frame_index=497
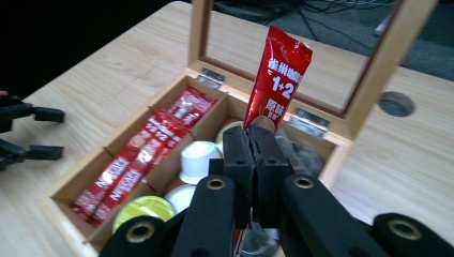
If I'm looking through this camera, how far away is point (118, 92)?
The distance between the lens and point (118, 92) is 16.5in.

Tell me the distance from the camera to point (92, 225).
Point (92, 225) lies at roughly 9.2in from the camera.

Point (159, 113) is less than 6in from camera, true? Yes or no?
No.

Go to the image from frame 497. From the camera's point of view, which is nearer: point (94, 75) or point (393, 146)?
For point (94, 75) versus point (393, 146), closer to the camera is point (393, 146).

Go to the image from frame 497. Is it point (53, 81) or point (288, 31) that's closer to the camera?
In the depth comparison of point (53, 81) and point (288, 31), the closer one is point (53, 81).

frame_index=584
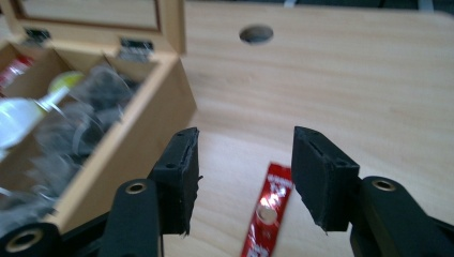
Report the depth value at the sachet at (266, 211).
From the look of it, the sachet at (266, 211) is 7.3in from the camera.

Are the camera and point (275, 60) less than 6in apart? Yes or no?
No.

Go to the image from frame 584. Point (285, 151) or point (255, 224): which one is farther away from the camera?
Of point (285, 151) and point (255, 224), the one sitting further away is point (285, 151).

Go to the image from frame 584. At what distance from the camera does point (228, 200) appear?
Along the camera's viewing axis, point (228, 200) is 7.9in out.

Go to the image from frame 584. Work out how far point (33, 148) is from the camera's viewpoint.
Seen from the camera, point (33, 148) lies at a depth of 7.0in.

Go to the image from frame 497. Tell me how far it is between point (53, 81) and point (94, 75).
The Euclidean distance from point (53, 81) to point (94, 75) measures 3.4in.

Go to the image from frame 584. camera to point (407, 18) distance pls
The estimated depth of point (407, 18) from the camera is 12.4in.

